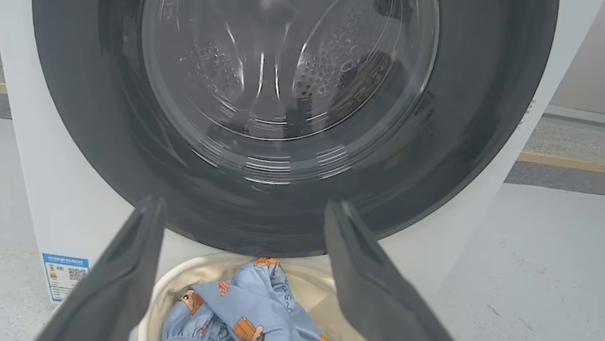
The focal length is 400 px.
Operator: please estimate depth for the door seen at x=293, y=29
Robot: 42.8 centimetres
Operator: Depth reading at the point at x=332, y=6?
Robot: 41.4 centimetres
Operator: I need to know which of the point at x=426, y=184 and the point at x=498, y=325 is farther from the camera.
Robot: the point at x=498, y=325
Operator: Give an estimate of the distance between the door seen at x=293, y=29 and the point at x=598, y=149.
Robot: 137.4 centimetres
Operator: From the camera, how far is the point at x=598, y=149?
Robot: 138.9 centimetres
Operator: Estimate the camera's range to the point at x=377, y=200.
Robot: 49.1 centimetres
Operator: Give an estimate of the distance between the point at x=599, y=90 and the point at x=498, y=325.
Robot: 124.0 centimetres
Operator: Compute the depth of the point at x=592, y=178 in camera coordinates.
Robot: 136.5 centimetres
